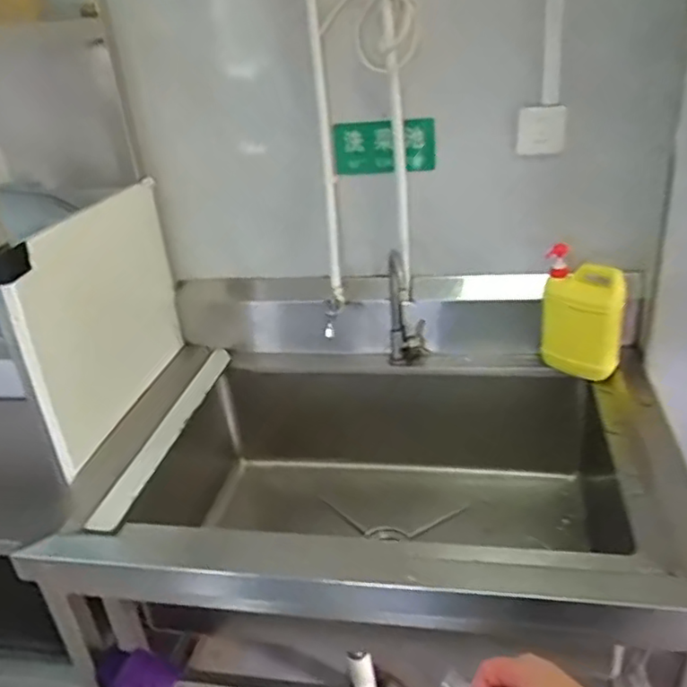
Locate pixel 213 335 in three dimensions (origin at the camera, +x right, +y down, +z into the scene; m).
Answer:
(-0.304, -0.018, 1.502)

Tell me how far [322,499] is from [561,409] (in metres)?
0.547

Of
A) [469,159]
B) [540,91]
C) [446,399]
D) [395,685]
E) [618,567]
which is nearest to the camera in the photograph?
[618,567]

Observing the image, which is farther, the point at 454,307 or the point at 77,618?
the point at 454,307

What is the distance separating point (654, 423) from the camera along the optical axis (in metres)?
1.092

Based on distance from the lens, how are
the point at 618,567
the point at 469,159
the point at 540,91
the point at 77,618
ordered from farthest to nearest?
the point at 469,159
the point at 540,91
the point at 77,618
the point at 618,567

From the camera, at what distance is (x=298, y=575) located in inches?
34.29

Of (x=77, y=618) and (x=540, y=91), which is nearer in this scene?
(x=77, y=618)

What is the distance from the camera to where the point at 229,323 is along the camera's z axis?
4.897ft

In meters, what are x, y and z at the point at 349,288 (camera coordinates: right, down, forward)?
(0.013, -0.119, 1.390)

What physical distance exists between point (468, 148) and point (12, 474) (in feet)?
4.971

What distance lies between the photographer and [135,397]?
52.70 inches

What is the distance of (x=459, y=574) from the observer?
2.760 ft

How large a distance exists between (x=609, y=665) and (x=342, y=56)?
1.100m

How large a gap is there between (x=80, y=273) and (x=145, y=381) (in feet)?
0.911

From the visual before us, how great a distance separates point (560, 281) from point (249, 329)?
69.3 cm

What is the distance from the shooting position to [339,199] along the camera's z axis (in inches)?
52.34

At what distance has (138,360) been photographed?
1.359 metres

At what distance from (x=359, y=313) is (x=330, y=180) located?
28.4 cm

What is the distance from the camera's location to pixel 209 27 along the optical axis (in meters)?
1.666

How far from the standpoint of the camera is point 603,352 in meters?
1.219

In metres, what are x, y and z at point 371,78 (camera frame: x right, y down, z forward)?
(0.052, -0.490, 1.193)

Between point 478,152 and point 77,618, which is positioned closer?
point 77,618
